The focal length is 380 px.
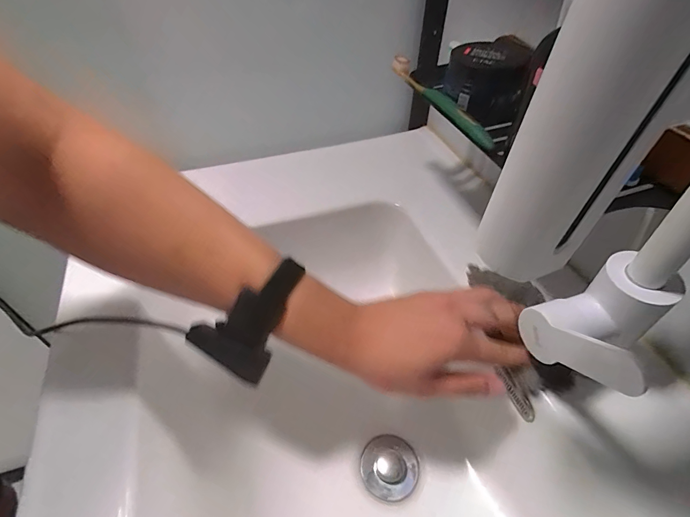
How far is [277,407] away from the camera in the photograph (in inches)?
16.43

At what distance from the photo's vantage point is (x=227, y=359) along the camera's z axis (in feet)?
1.017

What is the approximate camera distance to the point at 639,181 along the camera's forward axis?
28.8 cm

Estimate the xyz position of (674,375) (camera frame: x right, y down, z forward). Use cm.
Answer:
(27.0, 9.6, 31.1)

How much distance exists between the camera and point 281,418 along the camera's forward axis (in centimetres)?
41.2

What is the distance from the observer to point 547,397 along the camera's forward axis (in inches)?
12.30

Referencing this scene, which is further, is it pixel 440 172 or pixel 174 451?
pixel 440 172

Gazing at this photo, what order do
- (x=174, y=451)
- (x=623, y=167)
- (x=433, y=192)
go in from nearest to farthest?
(x=623, y=167)
(x=174, y=451)
(x=433, y=192)

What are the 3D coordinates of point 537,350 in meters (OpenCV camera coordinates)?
(0.146, 0.070, 0.287)

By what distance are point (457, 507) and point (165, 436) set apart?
28.4cm

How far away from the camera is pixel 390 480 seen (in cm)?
39.4

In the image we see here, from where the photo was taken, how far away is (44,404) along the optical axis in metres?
0.299

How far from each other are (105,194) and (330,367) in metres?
0.307

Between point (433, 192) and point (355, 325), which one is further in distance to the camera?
point (433, 192)

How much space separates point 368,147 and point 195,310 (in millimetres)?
345

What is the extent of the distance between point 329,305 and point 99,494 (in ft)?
0.692

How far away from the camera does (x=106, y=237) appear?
253 mm

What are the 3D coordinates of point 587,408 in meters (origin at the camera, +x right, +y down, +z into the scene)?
(0.194, 0.120, 0.303)

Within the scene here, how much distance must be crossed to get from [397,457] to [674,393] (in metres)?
0.257

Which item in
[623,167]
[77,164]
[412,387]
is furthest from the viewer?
[412,387]

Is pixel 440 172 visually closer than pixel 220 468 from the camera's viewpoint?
No

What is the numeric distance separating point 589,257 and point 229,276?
13.24 inches

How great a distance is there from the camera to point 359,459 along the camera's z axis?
0.409m
